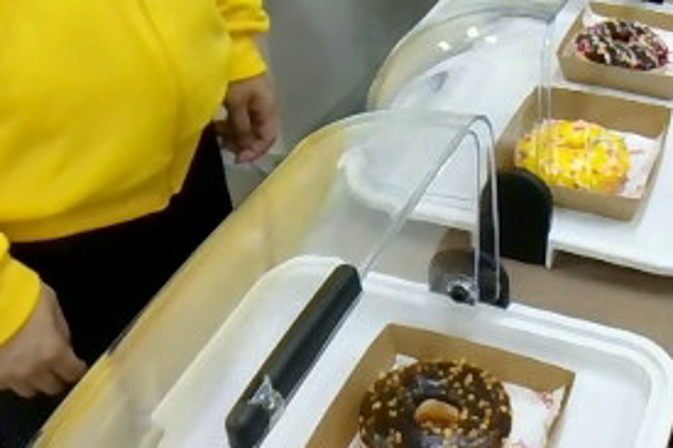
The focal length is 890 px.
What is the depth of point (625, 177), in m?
0.708
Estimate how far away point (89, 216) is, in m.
0.697
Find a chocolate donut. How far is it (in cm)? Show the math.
Pixel: (431, 417)
Endpoints: (360, 424), (510, 424)
Size in the image = 510 - 360 = 150 px
Actual size ≈ 8.9 cm
Depth = focal length · actual size / size in the image = 890 · 8.9 / 150 = 52.8 cm
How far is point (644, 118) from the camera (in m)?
0.770
